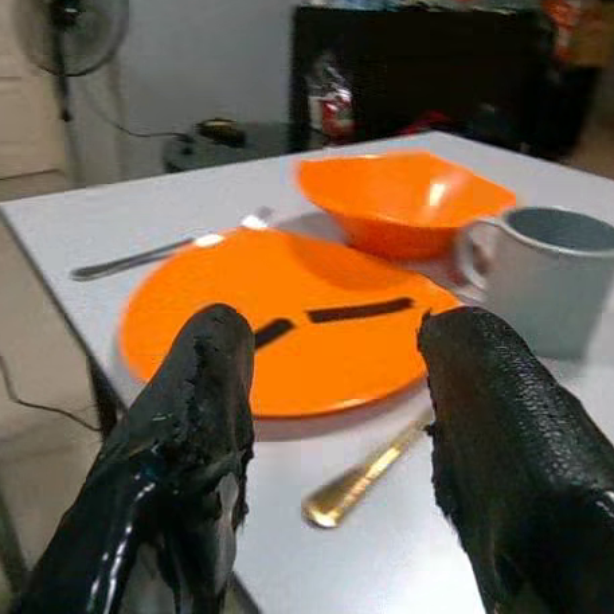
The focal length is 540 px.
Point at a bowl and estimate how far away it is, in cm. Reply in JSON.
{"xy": [401, 204], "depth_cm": 52.7}
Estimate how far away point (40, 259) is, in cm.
47.3
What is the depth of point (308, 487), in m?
0.269
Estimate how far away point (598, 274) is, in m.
0.331
